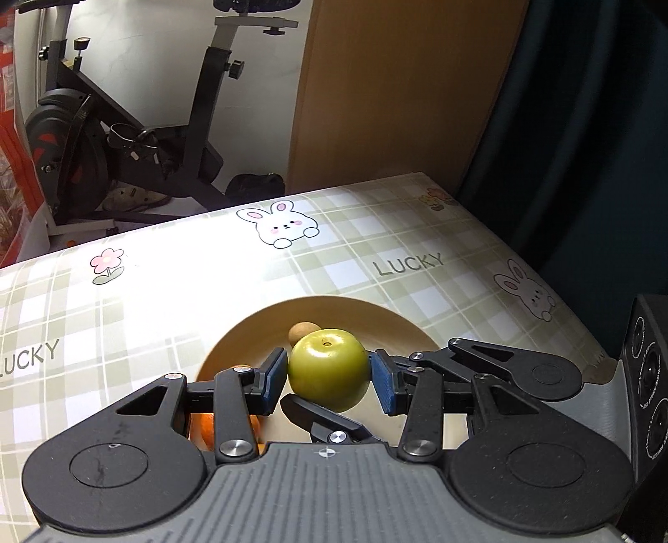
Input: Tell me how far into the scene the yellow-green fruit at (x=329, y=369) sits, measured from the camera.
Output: 141 millimeters
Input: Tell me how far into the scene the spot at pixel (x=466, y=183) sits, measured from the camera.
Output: 521 millimeters
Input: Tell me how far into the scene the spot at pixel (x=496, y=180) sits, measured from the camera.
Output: 467 millimeters
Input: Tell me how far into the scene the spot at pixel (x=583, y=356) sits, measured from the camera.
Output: 281 millimeters
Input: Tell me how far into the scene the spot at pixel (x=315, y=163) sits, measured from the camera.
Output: 508 millimeters
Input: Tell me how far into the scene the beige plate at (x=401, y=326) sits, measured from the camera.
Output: 246 millimeters
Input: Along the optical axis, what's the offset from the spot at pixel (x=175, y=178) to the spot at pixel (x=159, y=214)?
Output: 189 millimeters
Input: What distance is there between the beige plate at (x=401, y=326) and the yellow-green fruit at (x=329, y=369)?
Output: 120 millimeters
